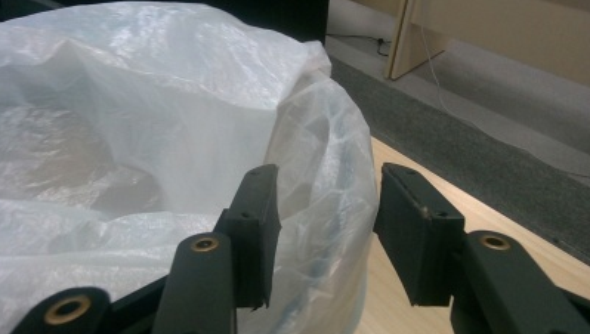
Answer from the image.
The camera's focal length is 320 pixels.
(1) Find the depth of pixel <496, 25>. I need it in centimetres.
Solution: 130.0 cm
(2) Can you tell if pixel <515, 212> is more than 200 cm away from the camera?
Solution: no
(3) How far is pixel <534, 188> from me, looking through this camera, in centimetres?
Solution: 126.0 cm
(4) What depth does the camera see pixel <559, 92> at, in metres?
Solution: 1.722 m
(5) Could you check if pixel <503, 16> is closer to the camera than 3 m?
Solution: yes
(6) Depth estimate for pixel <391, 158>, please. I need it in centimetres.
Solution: 47.6 cm
